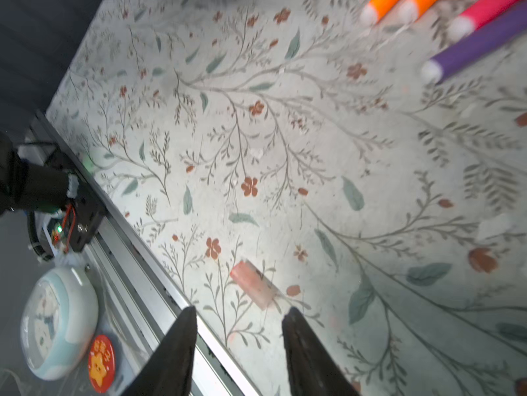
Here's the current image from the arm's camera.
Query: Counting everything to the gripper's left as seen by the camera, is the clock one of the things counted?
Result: Yes.
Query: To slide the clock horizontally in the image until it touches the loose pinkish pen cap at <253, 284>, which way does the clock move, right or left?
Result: Right.
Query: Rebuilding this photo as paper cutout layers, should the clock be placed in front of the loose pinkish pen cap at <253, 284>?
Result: No.
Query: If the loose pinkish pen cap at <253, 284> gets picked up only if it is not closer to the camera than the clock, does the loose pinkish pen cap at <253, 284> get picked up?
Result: No.
